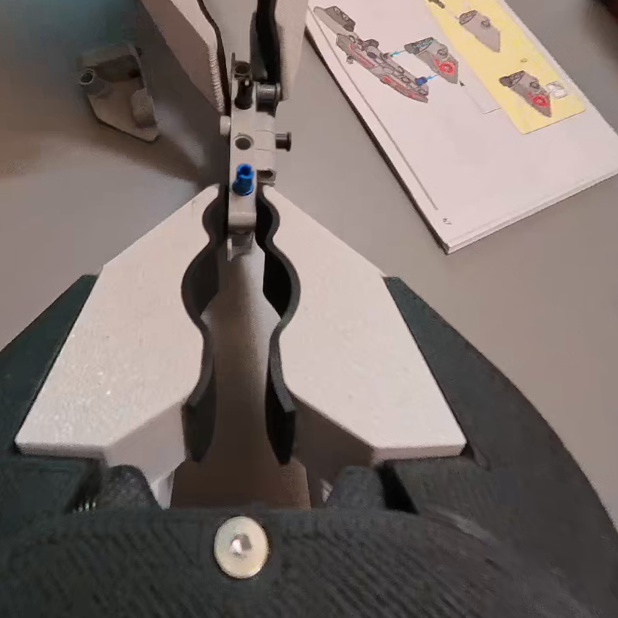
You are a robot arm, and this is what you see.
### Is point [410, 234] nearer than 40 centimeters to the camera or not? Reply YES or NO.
YES.

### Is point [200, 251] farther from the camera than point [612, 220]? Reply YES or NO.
NO.

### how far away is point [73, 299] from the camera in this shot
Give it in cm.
It's 8.3 centimeters away.

